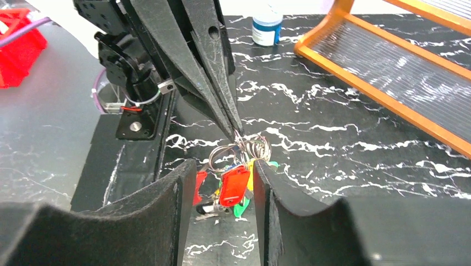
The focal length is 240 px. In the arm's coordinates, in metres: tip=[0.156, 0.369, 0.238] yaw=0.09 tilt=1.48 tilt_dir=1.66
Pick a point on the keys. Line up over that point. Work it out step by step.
Keys: at (233, 185)
Going straight down, the gripper lands at: (233, 238)
Gap right in the picture ≈ 0.004 m
Gap up in the picture ≈ 0.010 m
Picture right, in the arm's axes = (cos(yaw), sin(yaw)) = (cos(0.09), sin(0.09)) = (0.996, 0.090)
Picture up, in the arm's axes = (-sin(yaw), cos(yaw)) = (-0.090, 0.996)
Move = gap right × picture right + gap up × picture up = 0.004 × (0.996, 0.090) + 0.010 × (-0.090, 0.996) = (0.003, 0.010) m
New position = tip + move = (0.156, 0.369) + (0.003, 0.010) = (0.159, 0.379) m
Length of the move = √(0.003² + 0.010²) = 0.010 m
Lined up to begin with (within 0.02 m)? 0.010 < 0.02, so yes
